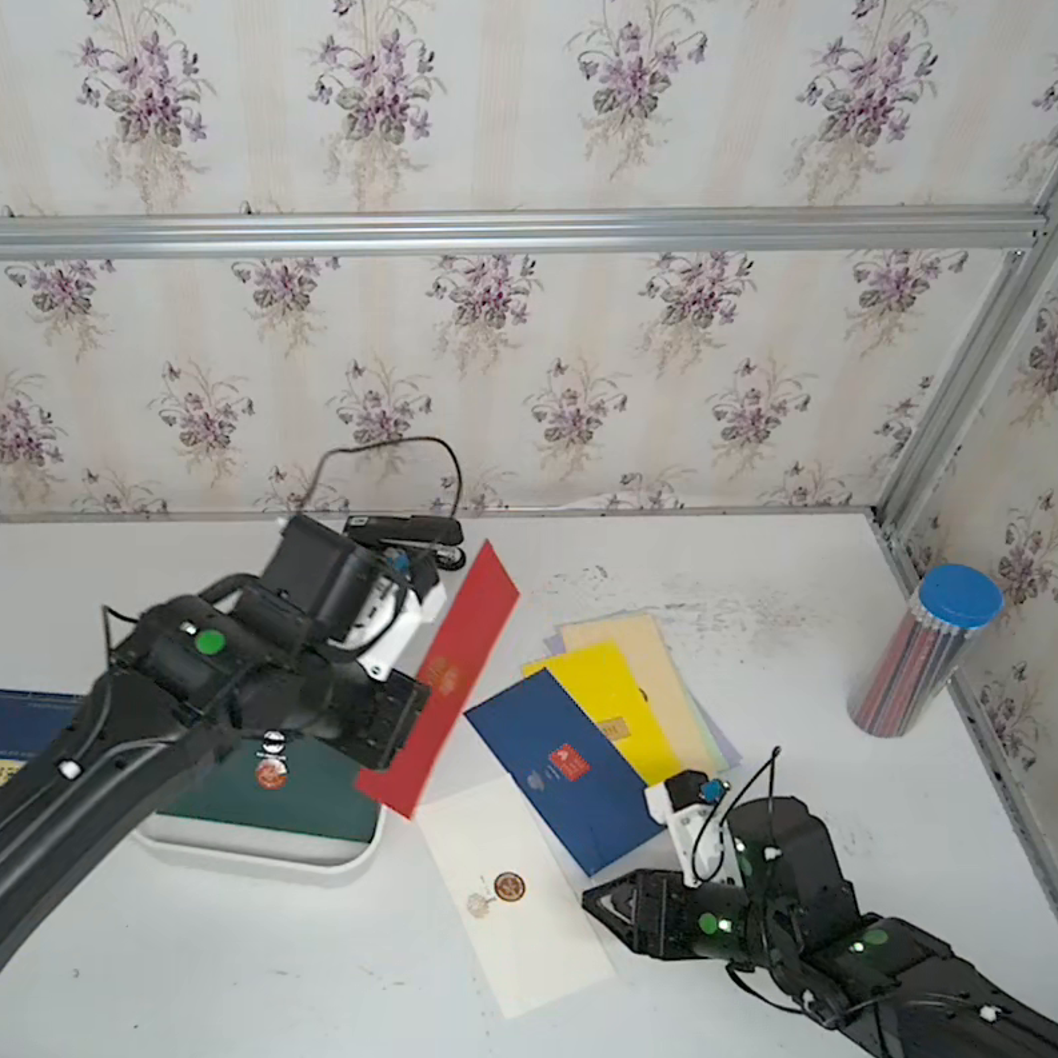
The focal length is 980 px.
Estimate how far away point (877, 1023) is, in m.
0.607
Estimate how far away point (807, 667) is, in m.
1.100
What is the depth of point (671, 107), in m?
0.908
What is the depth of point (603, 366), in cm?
112.2
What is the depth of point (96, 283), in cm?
103.6
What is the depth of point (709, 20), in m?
0.854
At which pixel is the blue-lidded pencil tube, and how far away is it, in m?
(903, 673), 0.953 m
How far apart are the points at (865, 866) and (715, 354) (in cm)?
57.4
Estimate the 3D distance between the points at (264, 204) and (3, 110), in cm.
24.9
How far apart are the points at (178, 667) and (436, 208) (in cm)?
65.9
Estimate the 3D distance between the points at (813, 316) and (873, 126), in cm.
20.5
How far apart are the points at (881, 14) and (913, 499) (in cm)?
58.3
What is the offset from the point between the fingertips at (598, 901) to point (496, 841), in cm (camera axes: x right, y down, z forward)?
-7.8, -2.8, 10.1
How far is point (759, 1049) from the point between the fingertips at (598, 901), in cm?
18.1
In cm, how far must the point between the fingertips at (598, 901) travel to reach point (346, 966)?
23.2
